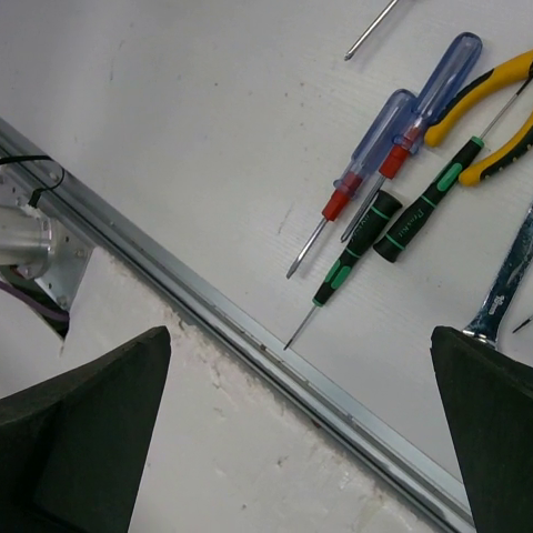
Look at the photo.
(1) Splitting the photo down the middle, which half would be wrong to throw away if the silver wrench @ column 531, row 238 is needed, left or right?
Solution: right
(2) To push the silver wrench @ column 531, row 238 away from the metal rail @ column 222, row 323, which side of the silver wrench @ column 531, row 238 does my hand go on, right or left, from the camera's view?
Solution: left
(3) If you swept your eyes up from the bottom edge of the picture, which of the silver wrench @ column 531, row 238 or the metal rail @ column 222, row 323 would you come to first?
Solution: the metal rail
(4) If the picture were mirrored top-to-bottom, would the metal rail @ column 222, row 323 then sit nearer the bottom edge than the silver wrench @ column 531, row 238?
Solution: no
